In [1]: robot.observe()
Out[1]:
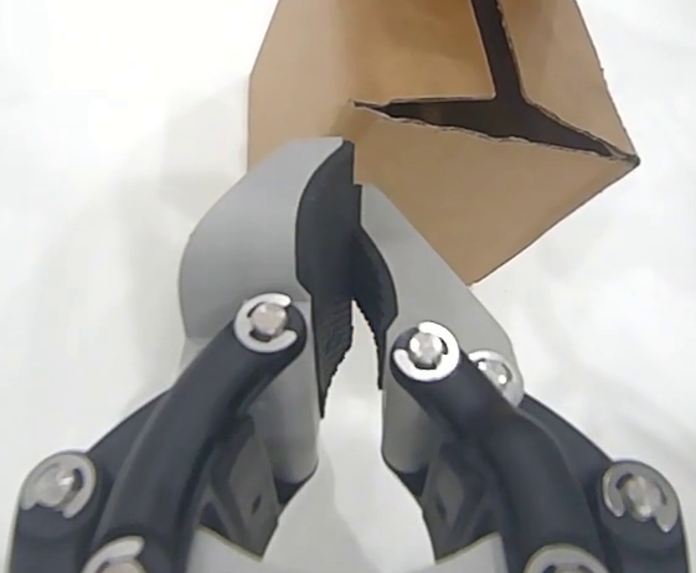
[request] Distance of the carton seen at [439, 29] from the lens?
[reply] That's 13 centimetres.
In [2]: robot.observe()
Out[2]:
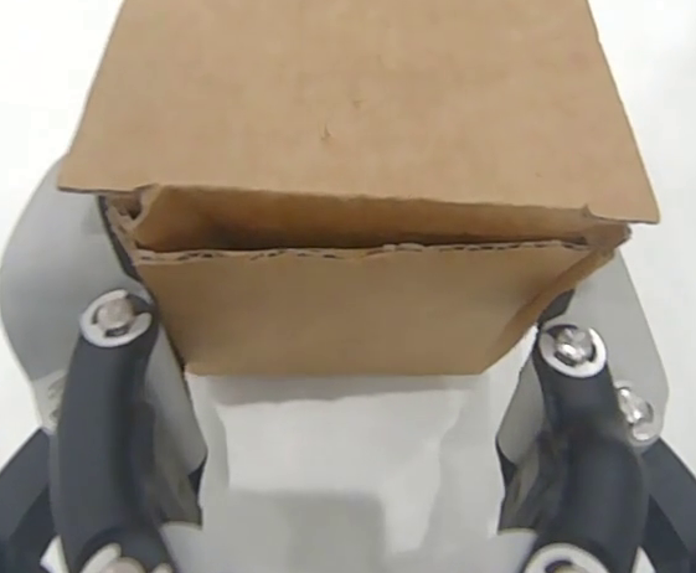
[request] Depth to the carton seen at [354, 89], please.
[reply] Roughly 9 centimetres from the viewpoint.
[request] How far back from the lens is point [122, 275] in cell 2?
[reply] Somewhere near 9 centimetres.
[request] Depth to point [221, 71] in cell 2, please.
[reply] 9 centimetres or so.
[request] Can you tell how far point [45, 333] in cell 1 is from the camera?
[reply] About 15 centimetres.
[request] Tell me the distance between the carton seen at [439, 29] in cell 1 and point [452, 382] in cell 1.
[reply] I'd say 9 centimetres.
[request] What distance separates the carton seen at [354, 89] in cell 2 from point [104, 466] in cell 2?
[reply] About 6 centimetres.
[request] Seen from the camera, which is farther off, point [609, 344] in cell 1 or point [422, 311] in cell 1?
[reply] Point [609, 344] in cell 1 lies farther out.
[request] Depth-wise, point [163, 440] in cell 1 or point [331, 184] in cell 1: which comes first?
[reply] Point [163, 440] in cell 1.
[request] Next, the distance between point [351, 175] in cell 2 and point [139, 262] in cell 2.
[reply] Roughly 3 centimetres in a straight line.
